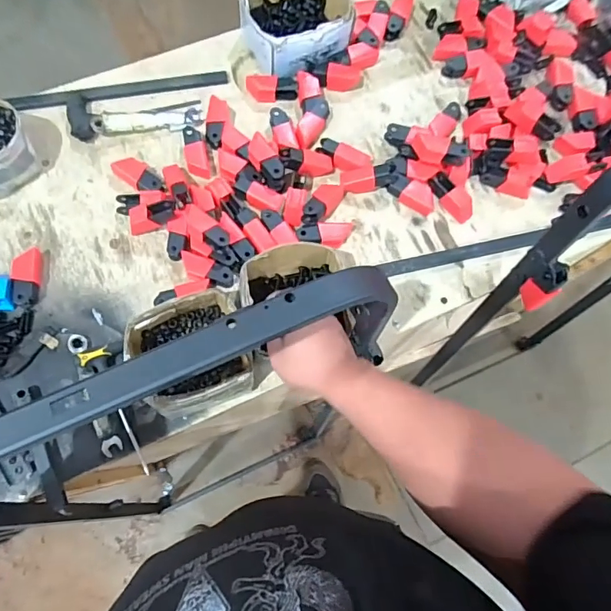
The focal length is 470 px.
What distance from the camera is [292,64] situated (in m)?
0.838

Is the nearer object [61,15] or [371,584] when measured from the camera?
[371,584]

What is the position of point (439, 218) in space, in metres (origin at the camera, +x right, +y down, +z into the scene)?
(0.219, -0.141, 0.803)

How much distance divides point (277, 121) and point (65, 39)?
1782mm

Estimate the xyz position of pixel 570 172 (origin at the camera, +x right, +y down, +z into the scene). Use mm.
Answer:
(437, -219, 832)

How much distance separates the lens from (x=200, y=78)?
84.5 cm

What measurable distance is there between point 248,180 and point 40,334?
39.4cm

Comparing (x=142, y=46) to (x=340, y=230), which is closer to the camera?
(x=340, y=230)

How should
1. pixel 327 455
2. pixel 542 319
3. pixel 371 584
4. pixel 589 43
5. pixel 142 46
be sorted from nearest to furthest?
1. pixel 371 584
2. pixel 589 43
3. pixel 327 455
4. pixel 542 319
5. pixel 142 46

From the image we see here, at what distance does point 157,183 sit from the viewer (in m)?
0.747

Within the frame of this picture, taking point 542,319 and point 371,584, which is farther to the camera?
point 542,319

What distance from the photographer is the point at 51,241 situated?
0.716m

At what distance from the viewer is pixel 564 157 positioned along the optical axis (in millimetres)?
839

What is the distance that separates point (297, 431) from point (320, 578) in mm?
1131

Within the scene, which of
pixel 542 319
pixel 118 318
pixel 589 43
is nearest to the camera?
pixel 118 318

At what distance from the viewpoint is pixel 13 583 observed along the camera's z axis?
47.24 inches

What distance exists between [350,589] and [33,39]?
2.493 meters

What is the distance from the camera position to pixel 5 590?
47.07 inches

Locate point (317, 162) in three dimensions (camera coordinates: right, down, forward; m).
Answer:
(0.019, -0.236, 0.800)

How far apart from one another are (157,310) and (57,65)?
1.993 metres

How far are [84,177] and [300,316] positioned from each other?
565 millimetres

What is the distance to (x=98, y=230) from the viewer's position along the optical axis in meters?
0.730

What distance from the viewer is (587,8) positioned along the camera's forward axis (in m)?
1.006
